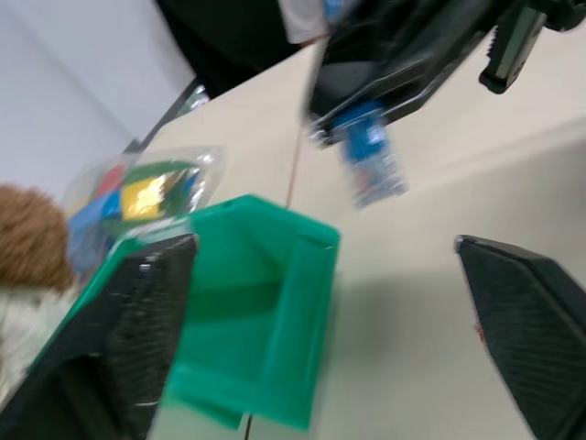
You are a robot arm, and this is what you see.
- the spot at (407,87) or the spot at (132,266) nearer to camera
- The spot at (132,266) is closest.
- the spot at (38,224) or the spot at (507,318) nearer to camera
- The spot at (507,318) is closest.
- the spot at (296,367) or the spot at (359,60) nearer to camera
- The spot at (359,60) is closest.
- what depth is the spot at (126,348) at
Roughly is fine.
- Roughly 6 cm from the viewpoint.
- Distance between the spot at (507,318) and the spot at (126,348) please
Roughly is fine.
- 8 cm
- I'd like to know the distance between the spot at (132,266) and the spot at (296,367). Roughly is fine.
- It's about 13 cm.
